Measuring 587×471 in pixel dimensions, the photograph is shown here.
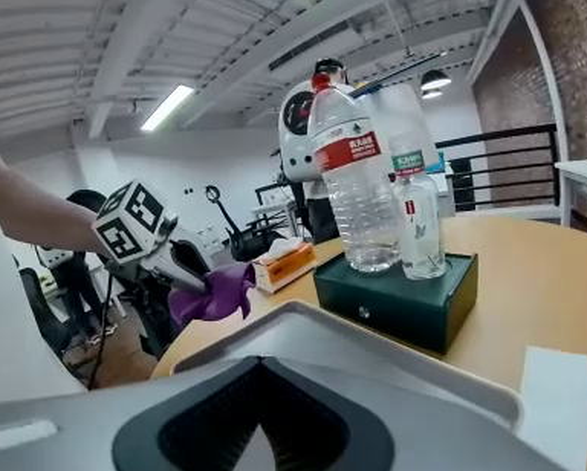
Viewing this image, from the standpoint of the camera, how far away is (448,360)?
24.3 centimetres

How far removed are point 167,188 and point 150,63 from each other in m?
1.991

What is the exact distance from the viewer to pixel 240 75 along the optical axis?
2929mm

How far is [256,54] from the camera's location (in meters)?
2.694

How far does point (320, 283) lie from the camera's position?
416 millimetres

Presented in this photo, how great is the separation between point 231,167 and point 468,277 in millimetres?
4618

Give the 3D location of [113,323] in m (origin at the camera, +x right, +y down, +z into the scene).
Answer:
(-2.246, 1.120, 2.279)

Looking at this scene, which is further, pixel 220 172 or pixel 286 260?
pixel 220 172

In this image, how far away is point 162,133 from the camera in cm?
352.6

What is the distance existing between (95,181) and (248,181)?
9.296ft

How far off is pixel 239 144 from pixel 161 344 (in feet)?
14.745

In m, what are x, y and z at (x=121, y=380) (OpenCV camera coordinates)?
(-1.359, 1.180, 1.359)

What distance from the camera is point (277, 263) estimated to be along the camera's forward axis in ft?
1.793

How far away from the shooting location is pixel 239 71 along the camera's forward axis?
2899 millimetres

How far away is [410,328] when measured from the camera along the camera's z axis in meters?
0.283

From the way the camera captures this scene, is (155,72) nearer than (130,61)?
No

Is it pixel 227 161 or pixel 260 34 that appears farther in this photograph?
pixel 227 161

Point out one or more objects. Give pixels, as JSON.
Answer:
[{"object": "white paper sheet", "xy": [558, 406]}]
